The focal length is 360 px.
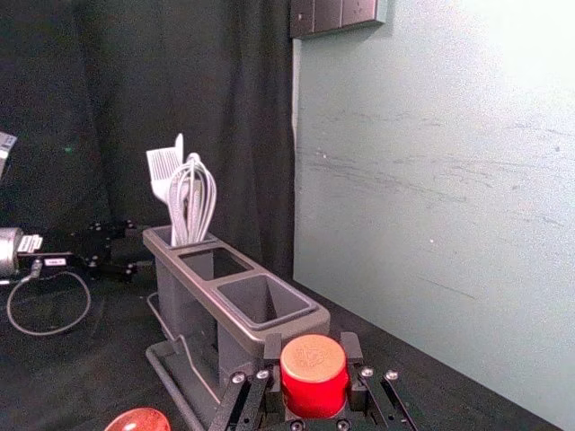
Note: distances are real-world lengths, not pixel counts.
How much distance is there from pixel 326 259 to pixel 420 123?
1.452 feet

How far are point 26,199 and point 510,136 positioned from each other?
3.131 feet

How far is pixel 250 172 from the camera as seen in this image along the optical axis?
1.001 metres

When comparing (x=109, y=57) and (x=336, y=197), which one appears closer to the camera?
(x=109, y=57)

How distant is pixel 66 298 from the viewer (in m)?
0.533

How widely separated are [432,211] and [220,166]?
0.557m

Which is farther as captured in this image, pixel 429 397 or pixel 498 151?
pixel 498 151

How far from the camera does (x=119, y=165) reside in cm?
84.8

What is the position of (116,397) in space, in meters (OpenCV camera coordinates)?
(-0.176, 0.188, 0.363)

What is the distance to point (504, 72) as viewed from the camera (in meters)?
0.587

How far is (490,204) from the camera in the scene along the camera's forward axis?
0.640m

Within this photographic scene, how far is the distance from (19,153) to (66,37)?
25.3 cm

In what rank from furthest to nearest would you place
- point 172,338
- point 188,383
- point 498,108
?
point 498,108
point 188,383
point 172,338

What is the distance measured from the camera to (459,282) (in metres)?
0.709

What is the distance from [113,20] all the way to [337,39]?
1.634 ft

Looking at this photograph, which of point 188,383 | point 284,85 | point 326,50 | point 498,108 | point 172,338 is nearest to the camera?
point 172,338

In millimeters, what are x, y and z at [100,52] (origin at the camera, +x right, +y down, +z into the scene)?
(-399, -351, 750)

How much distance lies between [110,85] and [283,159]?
455mm

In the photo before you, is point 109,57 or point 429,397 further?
point 109,57

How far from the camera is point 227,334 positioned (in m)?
0.252

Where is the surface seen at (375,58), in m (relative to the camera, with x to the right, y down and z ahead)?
(0.193, -0.344, 0.768)

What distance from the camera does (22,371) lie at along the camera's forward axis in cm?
38.9

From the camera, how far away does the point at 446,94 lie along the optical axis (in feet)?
2.192
